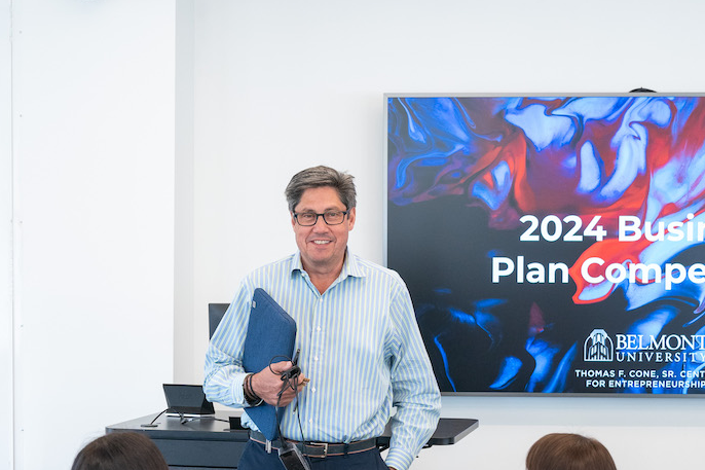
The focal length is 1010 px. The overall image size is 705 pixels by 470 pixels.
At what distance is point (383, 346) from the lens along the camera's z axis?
2.92 meters

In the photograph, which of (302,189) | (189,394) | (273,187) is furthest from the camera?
(273,187)

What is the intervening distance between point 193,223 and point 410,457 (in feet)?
6.17

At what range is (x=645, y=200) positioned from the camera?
13.6 ft

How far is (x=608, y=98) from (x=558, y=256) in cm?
67

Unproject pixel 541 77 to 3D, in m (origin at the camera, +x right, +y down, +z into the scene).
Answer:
(0.79, -0.65, 4.35)

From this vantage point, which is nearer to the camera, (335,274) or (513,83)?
(335,274)

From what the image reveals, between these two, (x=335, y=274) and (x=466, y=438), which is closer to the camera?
(x=335, y=274)

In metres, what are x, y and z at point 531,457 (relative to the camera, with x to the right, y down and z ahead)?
(0.33, 0.41, 1.85)

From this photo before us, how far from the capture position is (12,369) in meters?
4.13

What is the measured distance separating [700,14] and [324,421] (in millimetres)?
2581

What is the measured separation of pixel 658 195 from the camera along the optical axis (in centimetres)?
415

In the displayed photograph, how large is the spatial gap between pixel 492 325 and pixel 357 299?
1.40 meters

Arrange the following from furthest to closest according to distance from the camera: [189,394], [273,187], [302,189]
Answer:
[273,187]
[189,394]
[302,189]

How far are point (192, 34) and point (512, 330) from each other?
1848 mm

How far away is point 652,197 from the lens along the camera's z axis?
416 cm

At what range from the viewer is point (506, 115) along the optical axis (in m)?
4.22

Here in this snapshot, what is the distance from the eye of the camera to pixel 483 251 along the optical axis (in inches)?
165

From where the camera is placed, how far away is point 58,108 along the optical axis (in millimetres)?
4159

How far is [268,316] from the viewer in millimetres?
2790

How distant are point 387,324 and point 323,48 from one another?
184cm

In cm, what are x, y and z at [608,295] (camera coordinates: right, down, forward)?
(105, 25, 414)

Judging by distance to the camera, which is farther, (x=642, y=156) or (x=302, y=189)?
(x=642, y=156)
